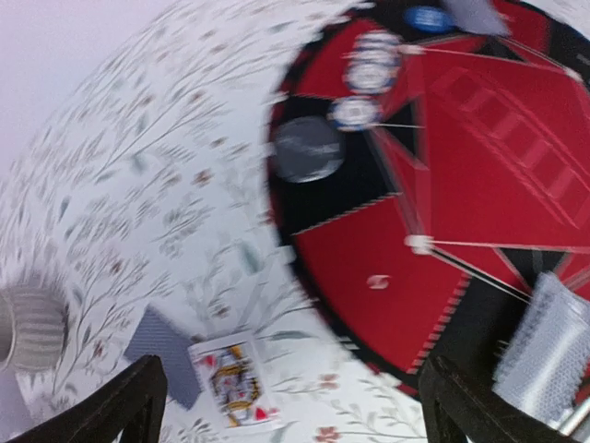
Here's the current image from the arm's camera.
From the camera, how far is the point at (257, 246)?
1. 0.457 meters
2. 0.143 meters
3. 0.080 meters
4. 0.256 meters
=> 4
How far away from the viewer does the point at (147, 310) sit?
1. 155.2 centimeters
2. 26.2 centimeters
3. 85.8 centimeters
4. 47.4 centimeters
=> 2
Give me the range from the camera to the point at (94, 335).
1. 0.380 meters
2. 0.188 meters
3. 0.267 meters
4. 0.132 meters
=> 3
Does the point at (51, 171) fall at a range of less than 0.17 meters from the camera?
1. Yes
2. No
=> 2
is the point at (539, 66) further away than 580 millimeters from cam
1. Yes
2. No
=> 2
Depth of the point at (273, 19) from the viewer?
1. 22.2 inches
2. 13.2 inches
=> 2
